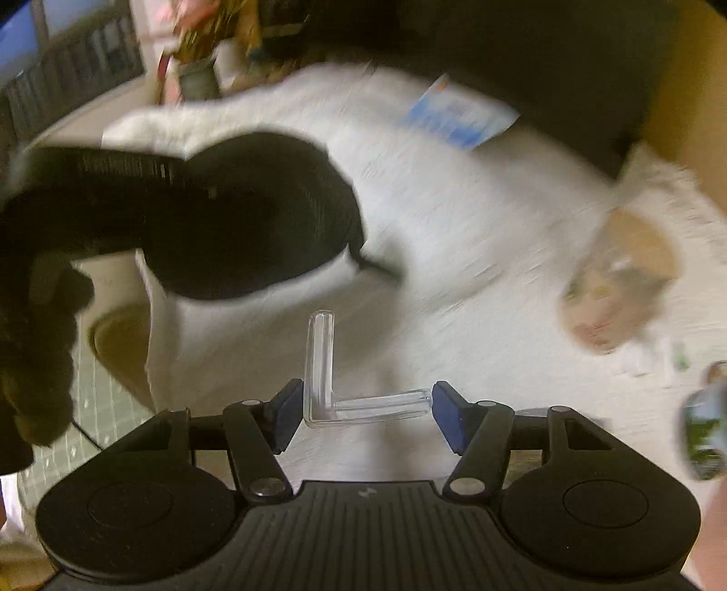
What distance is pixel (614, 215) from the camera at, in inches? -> I'd estimate 7.7 inches.
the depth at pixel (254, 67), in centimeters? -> 68.2 centimeters, roughly.
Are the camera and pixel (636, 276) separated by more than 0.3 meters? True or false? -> false
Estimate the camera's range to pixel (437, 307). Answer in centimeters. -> Somewhere near 27.1 centimeters.
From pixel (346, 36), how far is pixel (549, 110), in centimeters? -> It's about 44.3 centimeters.
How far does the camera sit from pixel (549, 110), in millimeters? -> That's 270 millimeters.
